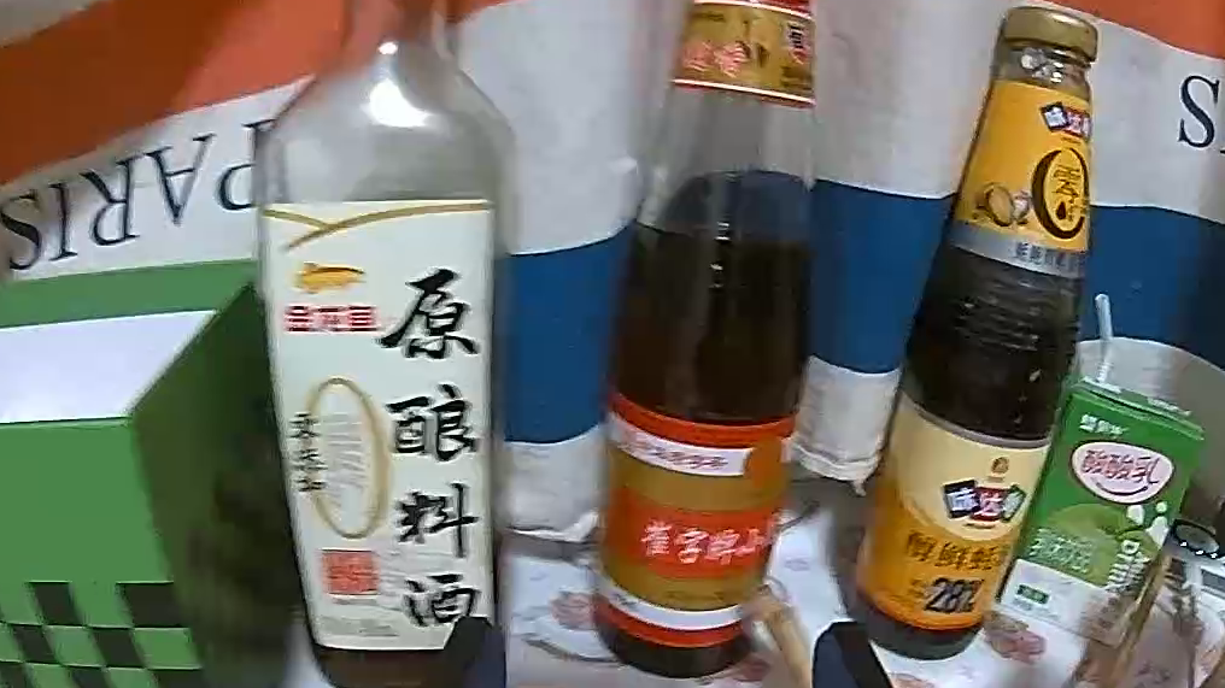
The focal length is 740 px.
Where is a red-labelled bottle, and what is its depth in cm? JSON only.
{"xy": [713, 344], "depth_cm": 21.1}
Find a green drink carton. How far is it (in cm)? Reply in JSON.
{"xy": [1121, 458], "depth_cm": 26.7}
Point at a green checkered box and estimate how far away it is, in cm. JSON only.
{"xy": [16, 512], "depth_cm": 11.7}
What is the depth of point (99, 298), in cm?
21.6
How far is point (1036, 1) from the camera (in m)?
0.197
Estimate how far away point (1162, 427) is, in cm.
25.3
